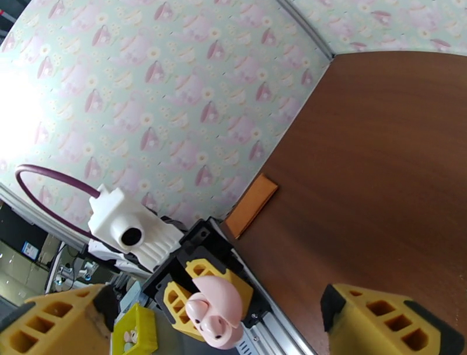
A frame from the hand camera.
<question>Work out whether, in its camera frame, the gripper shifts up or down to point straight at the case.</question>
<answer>Shift down, then it points at the case.</answer>
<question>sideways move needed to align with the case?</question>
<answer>I'd say 0.8 cm to the left.</answer>
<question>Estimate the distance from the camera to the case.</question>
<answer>Roughly 13.6 cm.</answer>
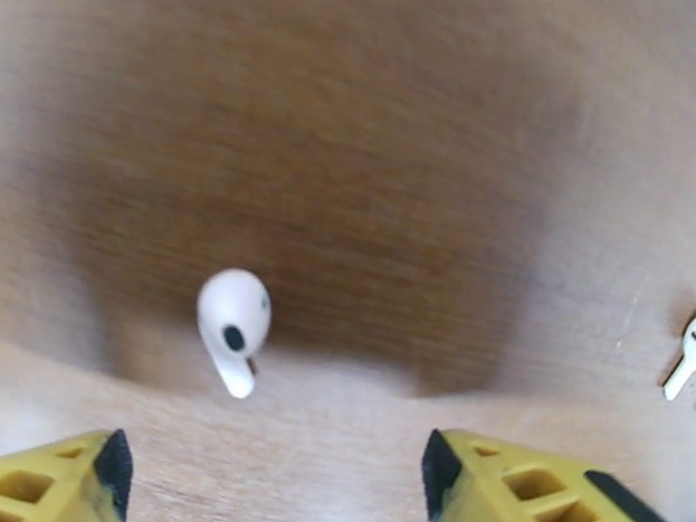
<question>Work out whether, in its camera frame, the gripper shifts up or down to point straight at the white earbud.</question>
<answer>Shift up, then it points at the white earbud.</answer>
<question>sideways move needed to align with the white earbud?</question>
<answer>I'd say 1.2 cm to the left.</answer>
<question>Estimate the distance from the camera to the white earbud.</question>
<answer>Roughly 8.3 cm.</answer>
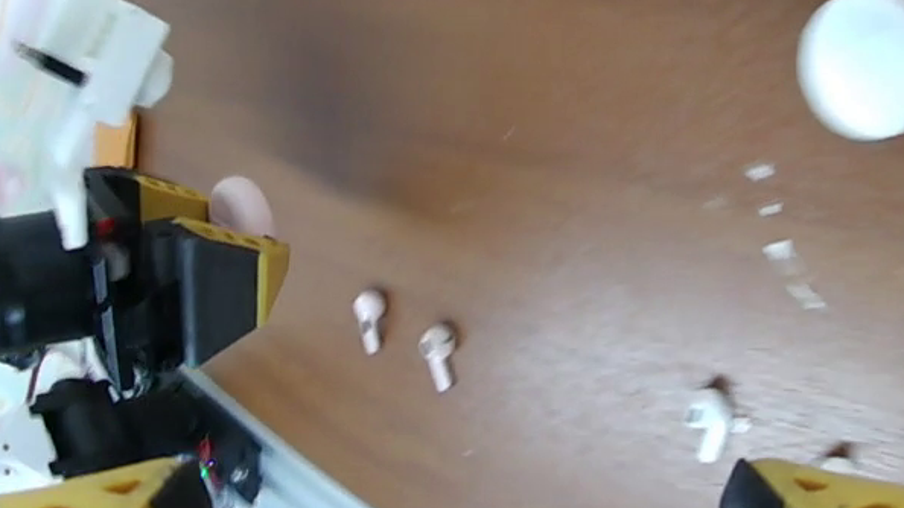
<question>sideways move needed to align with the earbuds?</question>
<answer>I'd say 2.1 cm to the left.</answer>
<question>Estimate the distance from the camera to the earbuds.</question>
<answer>Roughly 29.9 cm.</answer>
